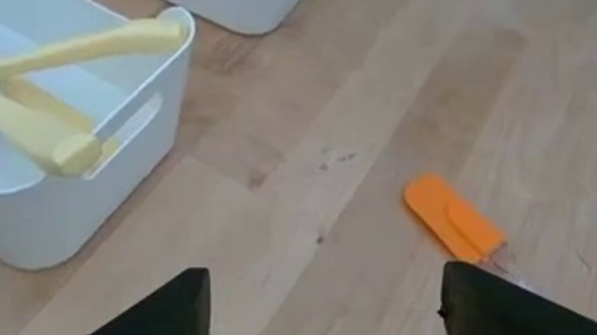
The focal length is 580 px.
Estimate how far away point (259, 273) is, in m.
0.30
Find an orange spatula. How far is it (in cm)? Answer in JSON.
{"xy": [471, 237], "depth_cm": 31.8}
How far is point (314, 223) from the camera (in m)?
0.32
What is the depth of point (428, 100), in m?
0.39
